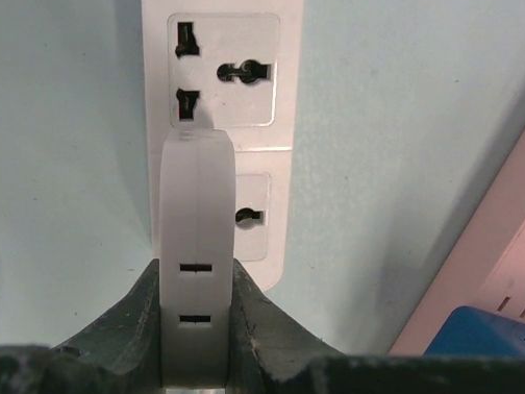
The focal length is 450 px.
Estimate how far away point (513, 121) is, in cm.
18.7
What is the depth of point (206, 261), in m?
0.10
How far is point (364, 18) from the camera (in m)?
0.16
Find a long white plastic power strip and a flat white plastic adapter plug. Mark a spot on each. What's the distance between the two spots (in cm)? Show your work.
Long white plastic power strip: at (221, 60), depth ≈ 13.1 cm
Flat white plastic adapter plug: at (198, 206), depth ≈ 9.9 cm
Difference across the image ≈ 4.4 cm
Depth difference = 13.1 - 9.9 = 3.2 cm
Total distance = √(difference across the image² + depth difference²) = √(4.4² + 3.2²) = 5.4 cm
